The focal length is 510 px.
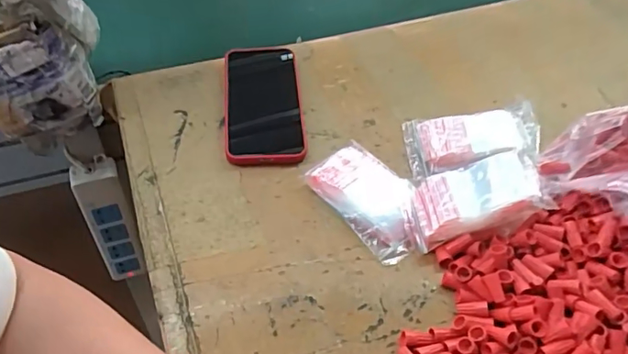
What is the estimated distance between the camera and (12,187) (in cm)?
64.3

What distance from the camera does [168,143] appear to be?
514mm

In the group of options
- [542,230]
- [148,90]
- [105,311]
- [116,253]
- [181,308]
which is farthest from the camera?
[116,253]

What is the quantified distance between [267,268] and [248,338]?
6.4 cm

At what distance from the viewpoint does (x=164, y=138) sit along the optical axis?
0.519 metres

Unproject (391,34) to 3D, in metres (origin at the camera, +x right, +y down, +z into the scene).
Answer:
(0.092, -0.173, 0.648)

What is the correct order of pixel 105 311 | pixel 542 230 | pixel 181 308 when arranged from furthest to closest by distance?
pixel 542 230 → pixel 181 308 → pixel 105 311

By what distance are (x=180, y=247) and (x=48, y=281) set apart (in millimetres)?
119

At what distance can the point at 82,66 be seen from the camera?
51.3 centimetres

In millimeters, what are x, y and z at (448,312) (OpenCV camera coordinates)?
(104, 106, 410)

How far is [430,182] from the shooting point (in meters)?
0.475

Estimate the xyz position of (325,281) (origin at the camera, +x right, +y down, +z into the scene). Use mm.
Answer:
(9, 86, 421)

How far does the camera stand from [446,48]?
2.029ft

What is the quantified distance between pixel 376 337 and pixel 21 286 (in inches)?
10.25

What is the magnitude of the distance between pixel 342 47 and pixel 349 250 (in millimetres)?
283

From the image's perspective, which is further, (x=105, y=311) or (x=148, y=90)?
(x=148, y=90)

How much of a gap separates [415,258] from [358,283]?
0.057 metres

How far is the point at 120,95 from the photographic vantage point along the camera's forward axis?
0.559 m

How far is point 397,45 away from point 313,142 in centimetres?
18.7

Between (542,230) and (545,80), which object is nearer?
(542,230)

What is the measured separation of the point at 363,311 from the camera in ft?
1.333

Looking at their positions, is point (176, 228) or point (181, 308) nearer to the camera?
point (181, 308)

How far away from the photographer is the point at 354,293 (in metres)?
0.415
